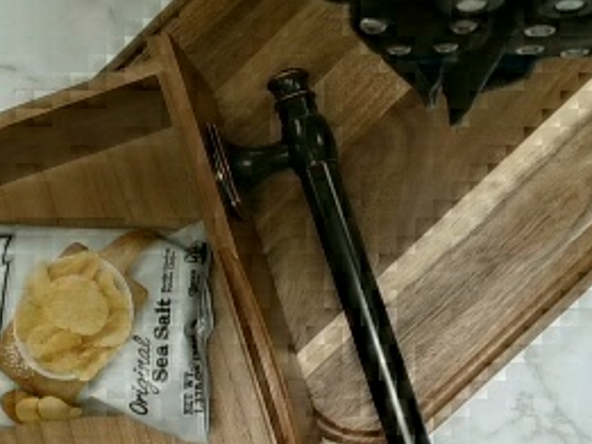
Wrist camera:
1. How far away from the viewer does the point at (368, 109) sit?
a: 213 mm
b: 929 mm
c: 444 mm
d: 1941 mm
c
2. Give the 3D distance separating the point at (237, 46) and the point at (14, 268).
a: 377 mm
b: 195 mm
b
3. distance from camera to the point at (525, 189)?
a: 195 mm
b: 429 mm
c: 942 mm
b
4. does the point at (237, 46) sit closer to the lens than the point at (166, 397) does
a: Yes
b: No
b
